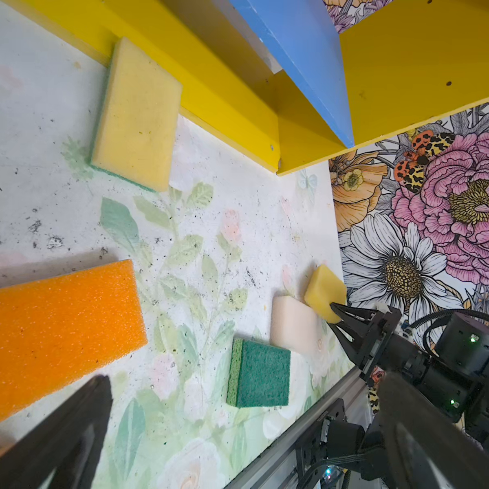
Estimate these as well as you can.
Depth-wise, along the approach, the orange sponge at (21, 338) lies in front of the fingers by 6.4 centimetres.
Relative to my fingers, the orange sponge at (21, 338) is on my left.
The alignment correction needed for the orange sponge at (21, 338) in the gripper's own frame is 13.6 centimetres left and 4.1 centimetres down.
